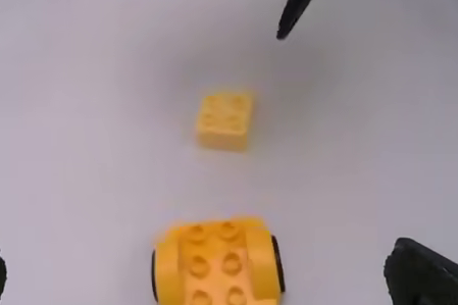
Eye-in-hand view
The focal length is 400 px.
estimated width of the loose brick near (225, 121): 34mm
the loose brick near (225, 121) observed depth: 247mm
